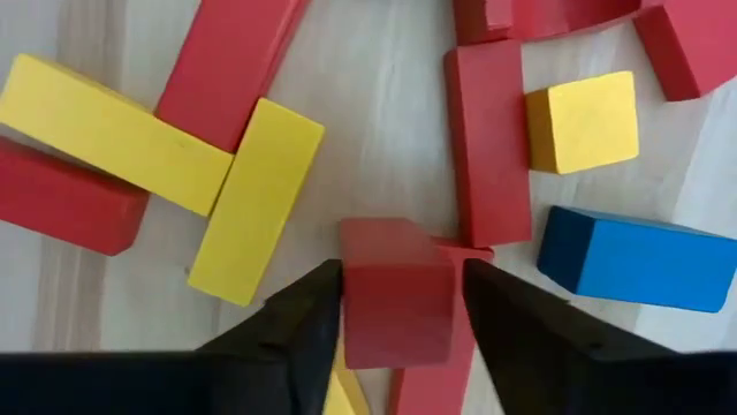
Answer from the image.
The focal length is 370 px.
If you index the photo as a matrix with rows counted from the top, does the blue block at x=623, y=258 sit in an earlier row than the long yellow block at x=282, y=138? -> no
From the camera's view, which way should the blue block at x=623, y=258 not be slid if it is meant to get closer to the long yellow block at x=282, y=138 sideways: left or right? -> right
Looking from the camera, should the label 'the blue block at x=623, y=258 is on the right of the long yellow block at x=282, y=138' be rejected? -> no
